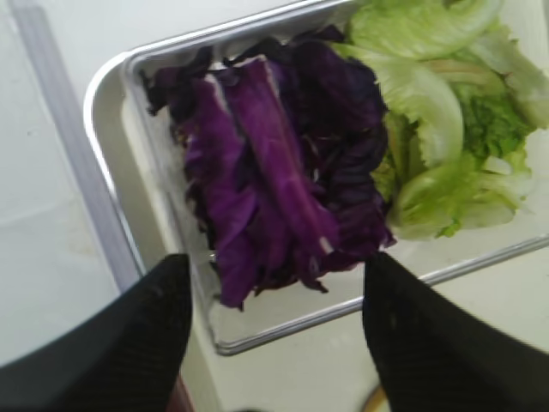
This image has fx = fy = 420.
Q: the move, not forward, that aims the claw at the dark purple cabbage strips @ (274, 180)?
A: Left: 0.0 cm, up: 0.4 cm
Q: What's the remaining forward stroke to the dark purple cabbage strips @ (274, 180)?
A: About 7.3 cm
